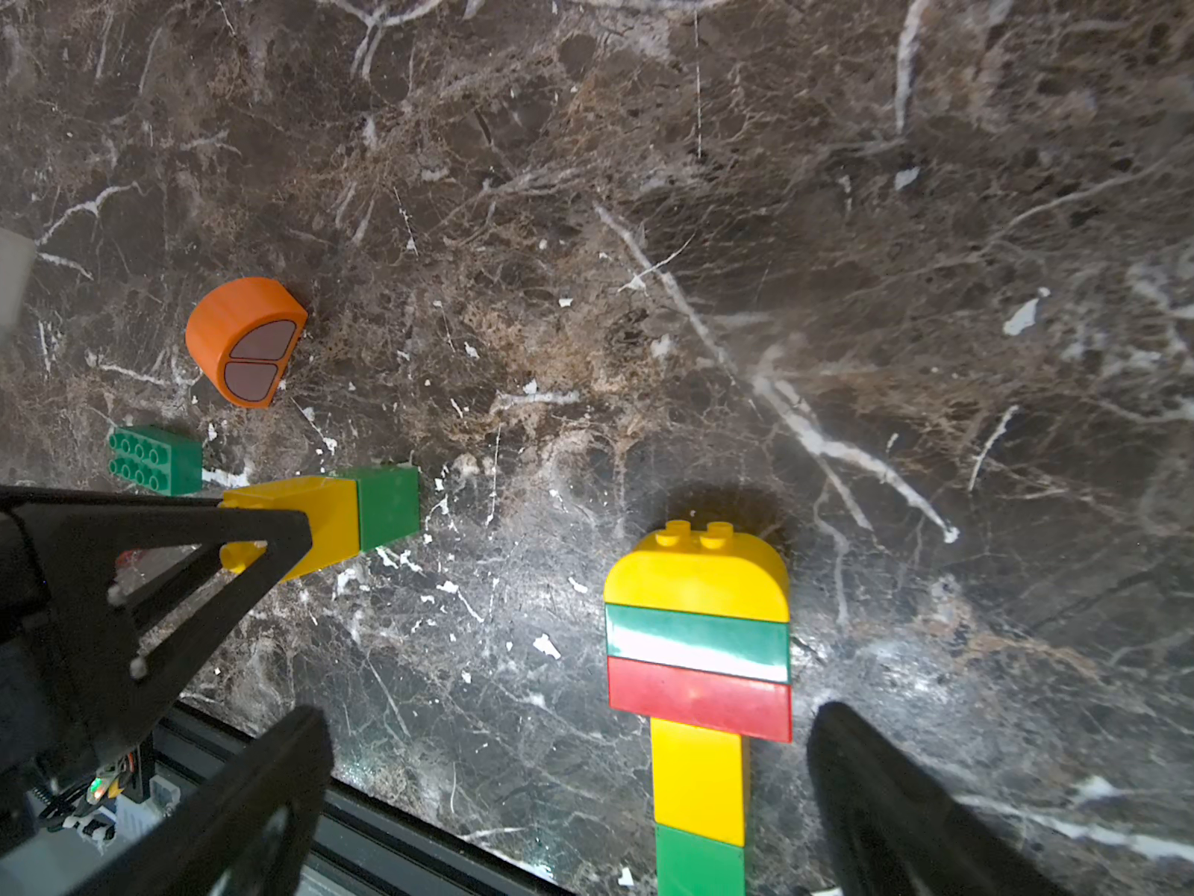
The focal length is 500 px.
the yellow brick at (698, 757) - width:
3.3cm
measured depth of the green oblong brick at (743, 648):
16.7cm
the small green square brick at (698, 863) depth:
18.1cm
